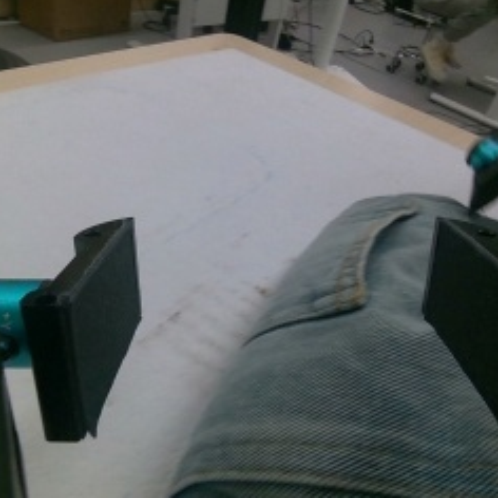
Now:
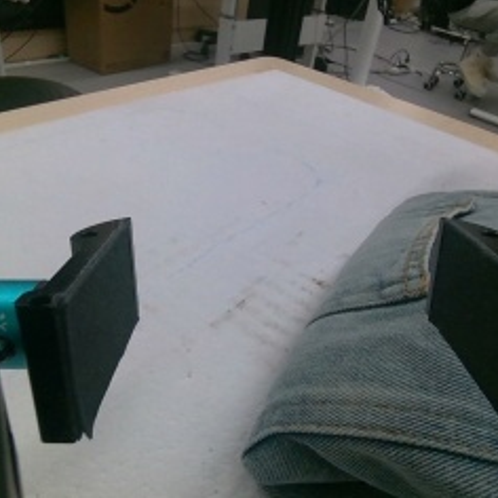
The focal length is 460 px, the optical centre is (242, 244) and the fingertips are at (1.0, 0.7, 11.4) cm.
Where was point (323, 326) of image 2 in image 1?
[260, 342]
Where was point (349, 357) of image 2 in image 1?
[274, 384]
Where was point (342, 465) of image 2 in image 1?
out of view
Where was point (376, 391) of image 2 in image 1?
[303, 425]
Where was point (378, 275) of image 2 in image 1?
[312, 285]
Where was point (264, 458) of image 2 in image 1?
out of view
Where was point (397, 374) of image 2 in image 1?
[326, 403]
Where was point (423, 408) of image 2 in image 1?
[354, 443]
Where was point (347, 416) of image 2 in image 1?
[269, 458]
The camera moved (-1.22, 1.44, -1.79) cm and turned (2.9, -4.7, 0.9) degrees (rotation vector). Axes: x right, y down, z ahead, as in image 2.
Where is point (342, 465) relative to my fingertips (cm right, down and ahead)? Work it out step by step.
Match in image 1: out of view, so can't triangulate
Depth by eye ≈ 13.4 cm
Right of the camera = (x - centre x) × depth / focal length = (342 - 242) × 13.4 / 460 = 2.9 cm
Down from the camera = (y - centre y) × depth / focal length = (465 - 244) × 13.4 / 460 = 6.4 cm
Offset = (right, down, depth) - fingertips = (2.9, 6.4, 13.4) - (1.0, 0.7, 11.4) = (1.9, 5.7, 2.0) cm
Would closing now pinch that exact spot? no
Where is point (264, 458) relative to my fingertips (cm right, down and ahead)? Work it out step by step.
Match in image 1: out of view, so can't triangulate
Depth by eye ≈ 14.9 cm
Right of the camera = (x - centre x) × depth / focal length = (264 - 242) × 14.9 / 460 = 0.7 cm
Down from the camera = (y - centre y) × depth / focal length = (458 - 244) × 14.9 / 460 = 6.9 cm
Offset = (right, down, depth) - fingertips = (0.7, 6.9, 14.9) - (1.0, 0.7, 11.4) = (-0.3, 6.2, 3.5) cm
Would closing now pinch that exact spot? no
